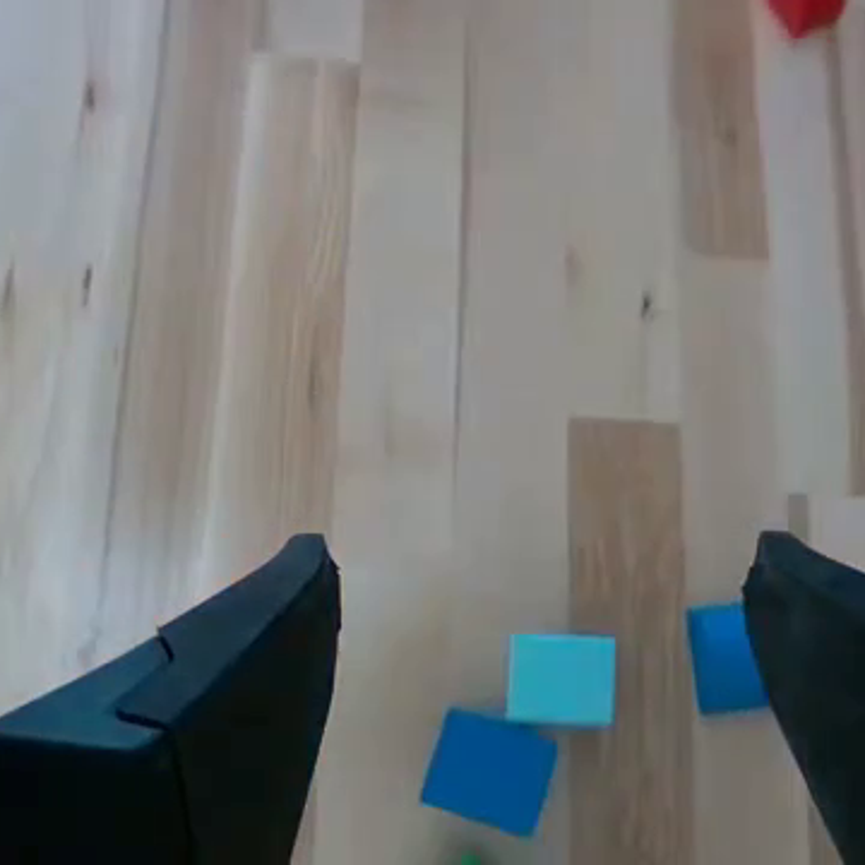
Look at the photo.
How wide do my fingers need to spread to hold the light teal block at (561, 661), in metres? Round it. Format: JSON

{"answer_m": 0.04}

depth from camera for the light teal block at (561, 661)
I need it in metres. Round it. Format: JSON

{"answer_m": 0.26}

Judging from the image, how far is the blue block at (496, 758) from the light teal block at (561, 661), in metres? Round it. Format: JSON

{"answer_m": 0.04}

